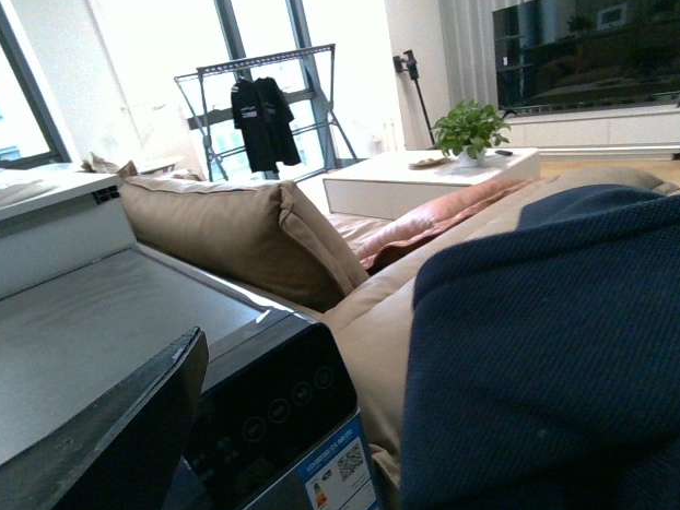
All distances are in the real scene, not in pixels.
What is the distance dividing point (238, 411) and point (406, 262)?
1.649 feet

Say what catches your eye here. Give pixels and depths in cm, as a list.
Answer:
- clothes (546, 357): 7.3 cm

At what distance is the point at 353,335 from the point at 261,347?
25.0 cm

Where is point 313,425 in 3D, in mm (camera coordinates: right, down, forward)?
(-21, 131, 331)

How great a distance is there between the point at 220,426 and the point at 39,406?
14.8 cm

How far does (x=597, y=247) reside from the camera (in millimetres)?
75

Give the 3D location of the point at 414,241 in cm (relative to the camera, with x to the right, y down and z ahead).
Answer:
(16.8, -2.9, 98.2)

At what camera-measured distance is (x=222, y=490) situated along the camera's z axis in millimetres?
284

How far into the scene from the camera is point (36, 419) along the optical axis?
303mm

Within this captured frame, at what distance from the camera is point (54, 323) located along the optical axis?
1.547 ft

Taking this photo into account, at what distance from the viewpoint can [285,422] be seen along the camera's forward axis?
316 millimetres

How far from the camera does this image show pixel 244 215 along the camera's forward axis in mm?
735

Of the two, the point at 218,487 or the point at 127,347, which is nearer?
the point at 218,487

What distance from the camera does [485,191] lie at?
3.605 feet

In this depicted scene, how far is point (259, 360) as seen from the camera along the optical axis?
30.9 cm

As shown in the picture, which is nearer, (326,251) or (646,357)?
(646,357)

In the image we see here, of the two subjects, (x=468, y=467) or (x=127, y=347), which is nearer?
(x=468, y=467)

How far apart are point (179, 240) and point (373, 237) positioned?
538 millimetres
